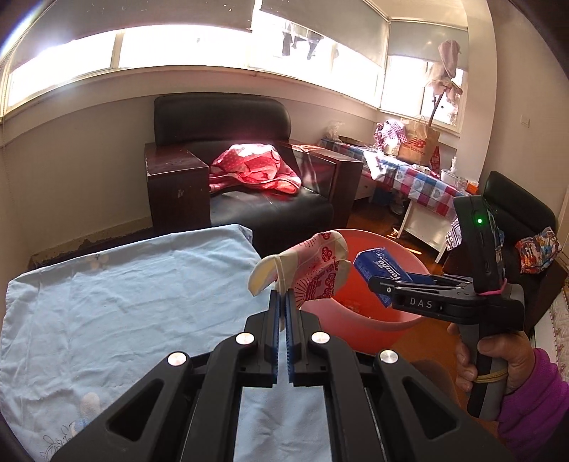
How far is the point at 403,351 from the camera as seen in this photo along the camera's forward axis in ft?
2.31

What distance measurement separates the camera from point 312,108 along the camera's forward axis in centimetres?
150.1

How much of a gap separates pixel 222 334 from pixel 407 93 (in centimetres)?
253.6

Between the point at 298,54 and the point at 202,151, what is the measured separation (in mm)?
1128

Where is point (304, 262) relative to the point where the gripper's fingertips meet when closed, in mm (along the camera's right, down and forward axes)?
(15, -21, 11)

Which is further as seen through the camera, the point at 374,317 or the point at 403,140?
the point at 403,140

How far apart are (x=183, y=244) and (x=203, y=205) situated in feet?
0.94

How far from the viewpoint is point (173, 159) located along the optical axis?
24.77 inches

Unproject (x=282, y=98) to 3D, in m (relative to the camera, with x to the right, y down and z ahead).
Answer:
(-0.003, -0.986, 1.280)

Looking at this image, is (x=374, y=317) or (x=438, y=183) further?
(x=438, y=183)

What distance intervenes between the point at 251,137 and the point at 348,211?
0.66 meters

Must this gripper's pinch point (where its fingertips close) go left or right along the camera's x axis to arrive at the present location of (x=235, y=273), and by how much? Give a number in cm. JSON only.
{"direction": "left", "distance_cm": 7.1}

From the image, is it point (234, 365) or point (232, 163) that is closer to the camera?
point (234, 365)

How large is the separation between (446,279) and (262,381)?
0.24 metres

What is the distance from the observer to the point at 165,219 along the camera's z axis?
564 millimetres

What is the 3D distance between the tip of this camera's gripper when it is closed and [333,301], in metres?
0.14

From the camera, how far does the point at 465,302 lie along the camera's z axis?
114 millimetres

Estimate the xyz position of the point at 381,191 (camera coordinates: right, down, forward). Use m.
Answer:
(0.954, -0.489, 1.939)

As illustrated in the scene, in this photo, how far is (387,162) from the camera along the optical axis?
1347 mm

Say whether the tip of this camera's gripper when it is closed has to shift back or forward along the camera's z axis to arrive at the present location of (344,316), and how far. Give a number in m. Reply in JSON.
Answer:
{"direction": "forward", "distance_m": 0.110}

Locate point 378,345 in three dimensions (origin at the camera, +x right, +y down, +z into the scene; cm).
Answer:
(12.9, 14.1, 25.1)

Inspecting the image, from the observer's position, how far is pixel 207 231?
1.273ft

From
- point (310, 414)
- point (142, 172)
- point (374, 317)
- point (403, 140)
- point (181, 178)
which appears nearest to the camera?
point (310, 414)

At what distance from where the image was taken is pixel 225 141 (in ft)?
3.33

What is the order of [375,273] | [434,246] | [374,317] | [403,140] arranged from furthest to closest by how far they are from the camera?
1. [403,140]
2. [434,246]
3. [374,317]
4. [375,273]

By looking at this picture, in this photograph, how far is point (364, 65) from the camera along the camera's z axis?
5.090ft

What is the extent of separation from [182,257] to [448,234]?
1.43m
